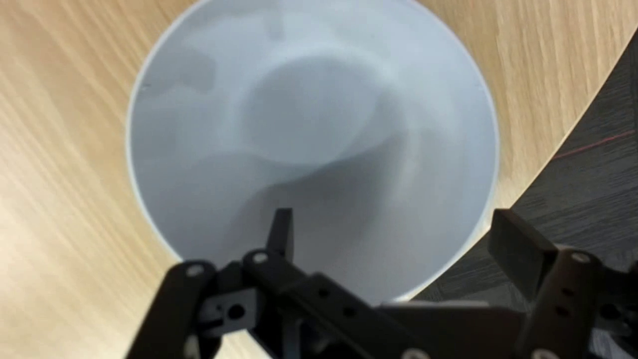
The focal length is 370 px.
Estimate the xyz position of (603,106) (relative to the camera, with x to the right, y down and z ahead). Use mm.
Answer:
(751, -198, 977)

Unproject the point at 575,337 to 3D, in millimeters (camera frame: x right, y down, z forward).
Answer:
(53, 33, 76)

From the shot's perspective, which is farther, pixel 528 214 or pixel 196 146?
pixel 528 214

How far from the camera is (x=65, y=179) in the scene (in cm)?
24.4

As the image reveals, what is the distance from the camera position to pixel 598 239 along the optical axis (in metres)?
1.169

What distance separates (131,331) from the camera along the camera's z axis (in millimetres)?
302

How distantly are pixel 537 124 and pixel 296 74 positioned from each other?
15.4 cm

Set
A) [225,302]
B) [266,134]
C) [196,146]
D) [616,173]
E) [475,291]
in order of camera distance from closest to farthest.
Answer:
1. [225,302]
2. [196,146]
3. [266,134]
4. [616,173]
5. [475,291]

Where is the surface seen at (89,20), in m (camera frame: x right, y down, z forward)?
(-0.128, -0.089, 0.203)

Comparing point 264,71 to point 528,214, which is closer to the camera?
point 264,71

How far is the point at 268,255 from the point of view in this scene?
11.6cm

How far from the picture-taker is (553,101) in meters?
0.224

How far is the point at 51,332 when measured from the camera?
0.305 metres

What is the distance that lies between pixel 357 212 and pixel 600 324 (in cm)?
14.6

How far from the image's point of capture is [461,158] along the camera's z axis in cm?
19.3

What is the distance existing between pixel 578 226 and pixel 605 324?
4.159 ft

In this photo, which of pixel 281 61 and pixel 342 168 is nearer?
pixel 281 61

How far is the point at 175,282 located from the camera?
0.100 meters

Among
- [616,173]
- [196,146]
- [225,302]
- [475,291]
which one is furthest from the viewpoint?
[475,291]

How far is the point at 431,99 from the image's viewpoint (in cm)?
19.9

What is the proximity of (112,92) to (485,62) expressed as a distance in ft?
0.727

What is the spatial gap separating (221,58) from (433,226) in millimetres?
144

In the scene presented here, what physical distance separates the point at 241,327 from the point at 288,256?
1.09 inches
